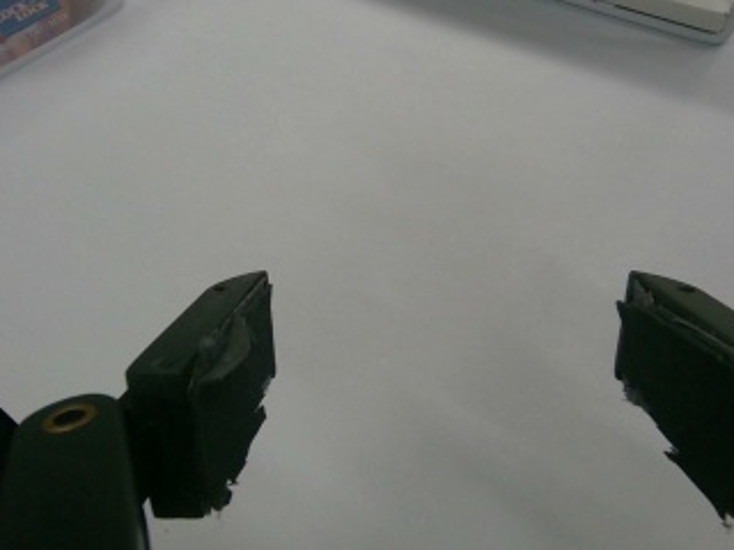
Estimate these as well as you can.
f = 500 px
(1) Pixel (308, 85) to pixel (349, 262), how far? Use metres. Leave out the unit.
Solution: 0.107
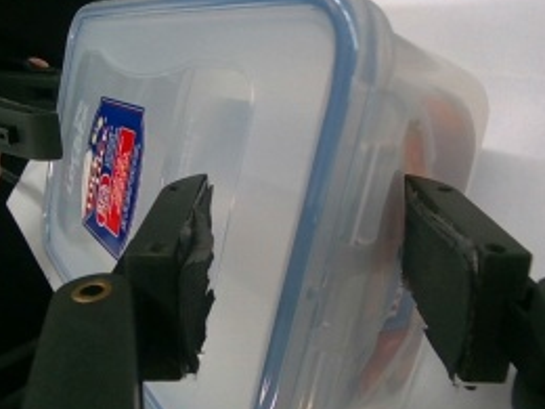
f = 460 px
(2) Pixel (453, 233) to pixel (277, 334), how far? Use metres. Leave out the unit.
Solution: 0.037
